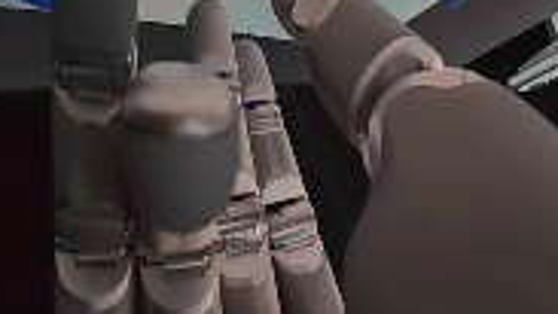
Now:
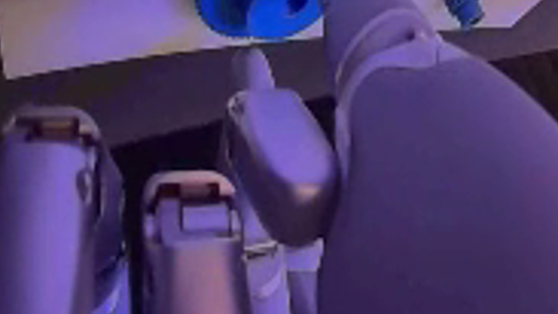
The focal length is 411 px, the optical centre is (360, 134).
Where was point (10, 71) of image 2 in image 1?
out of view
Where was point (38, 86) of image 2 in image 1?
out of view
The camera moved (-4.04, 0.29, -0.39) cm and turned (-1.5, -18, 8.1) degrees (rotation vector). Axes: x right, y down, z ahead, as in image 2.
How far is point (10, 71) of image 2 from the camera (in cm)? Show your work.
Same point in image 1: out of view, so can't triangulate
Estimated depth ≈ 11.3 cm
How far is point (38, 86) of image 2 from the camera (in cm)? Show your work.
Same point in image 1: out of view, so can't triangulate
Estimated depth ≈ 13.0 cm
